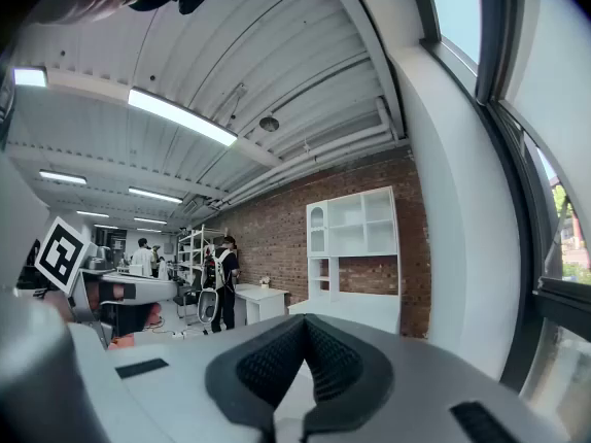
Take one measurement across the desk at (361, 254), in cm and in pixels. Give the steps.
True size ≈ 104.9 cm
Endpoints: (306, 246), (400, 261)
Size in pixels = √((400 − 306)² + (261 − 246)²) = 95 px
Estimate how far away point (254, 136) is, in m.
1.828
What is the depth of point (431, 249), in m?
1.243
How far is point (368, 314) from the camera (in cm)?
118.1
